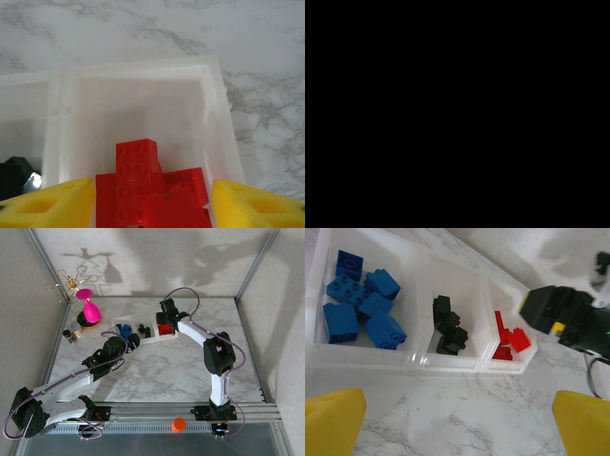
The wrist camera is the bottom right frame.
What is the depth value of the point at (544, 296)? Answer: 0.237 m
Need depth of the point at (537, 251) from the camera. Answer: 0.526 m
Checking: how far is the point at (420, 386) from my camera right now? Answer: 0.284 m
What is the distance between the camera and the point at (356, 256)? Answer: 0.270 m
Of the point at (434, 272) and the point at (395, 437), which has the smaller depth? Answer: The point at (395, 437)
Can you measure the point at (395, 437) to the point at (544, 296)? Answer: 0.265 m
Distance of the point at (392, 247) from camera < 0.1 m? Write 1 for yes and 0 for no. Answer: 0
